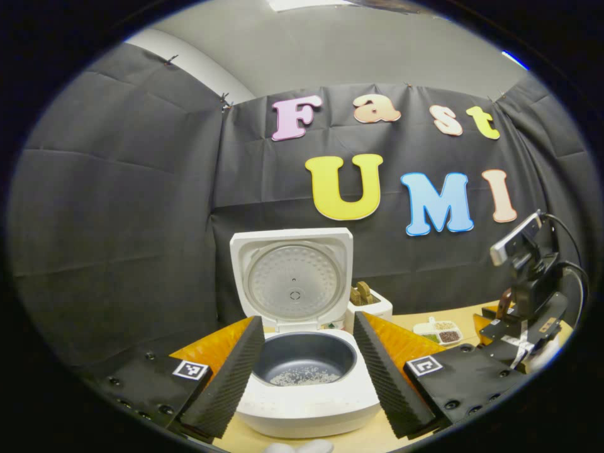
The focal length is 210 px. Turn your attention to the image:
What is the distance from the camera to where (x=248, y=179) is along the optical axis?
3.338 ft

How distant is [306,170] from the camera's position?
0.95m

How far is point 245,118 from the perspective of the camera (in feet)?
3.57

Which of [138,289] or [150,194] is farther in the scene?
[150,194]

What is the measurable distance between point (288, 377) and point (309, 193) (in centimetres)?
83.5

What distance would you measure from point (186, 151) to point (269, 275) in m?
0.88

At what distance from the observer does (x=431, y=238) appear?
2.575 feet

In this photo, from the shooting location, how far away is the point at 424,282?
2.566ft

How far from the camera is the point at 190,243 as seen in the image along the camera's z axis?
0.86 metres

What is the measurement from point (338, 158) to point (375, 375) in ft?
3.18

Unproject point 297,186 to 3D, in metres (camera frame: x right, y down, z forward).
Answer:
(-0.023, -0.220, 0.957)

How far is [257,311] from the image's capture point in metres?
0.45

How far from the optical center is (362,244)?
87.1 cm

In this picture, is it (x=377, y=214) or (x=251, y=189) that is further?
(x=251, y=189)

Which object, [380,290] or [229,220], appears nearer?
[380,290]

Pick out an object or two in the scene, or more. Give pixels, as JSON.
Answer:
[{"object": "rice cooker", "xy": [305, 384]}]

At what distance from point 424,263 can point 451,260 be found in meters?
0.15

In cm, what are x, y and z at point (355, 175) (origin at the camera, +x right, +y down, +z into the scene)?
(25.2, -27.1, 89.5)
